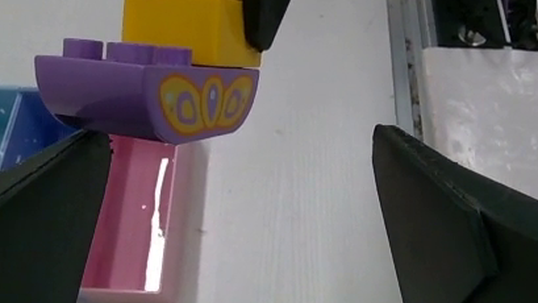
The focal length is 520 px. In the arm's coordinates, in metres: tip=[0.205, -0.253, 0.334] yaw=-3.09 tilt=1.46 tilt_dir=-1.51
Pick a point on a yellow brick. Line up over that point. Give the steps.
Yellow brick: at (188, 20)
Spot straight below the gripper: (236, 135)
Offset right in the image: about -0.012 m
Offset up in the image: about 0.024 m
Image right, in the arm's axes = (cos(yaw), sin(yaw)) = (cos(-3.09), sin(-3.09)) = (-0.999, -0.052)
Image up, in the arm's axes = (-sin(yaw), cos(yaw)) = (0.052, -0.999)
Move = offset right * image right + offset up * image up = -0.012 * (-0.999, -0.052) + 0.024 * (0.052, -0.999) = (0.013, -0.023) m
New position = tip + move = (0.205, -0.253) + (0.013, -0.023) = (0.218, -0.276) m
Distance to move = sqrt(0.013^2 + (-0.023)^2) = 0.026 m
Lined up before the move (within 0.02 m)? 0.026 >= 0.02, so no
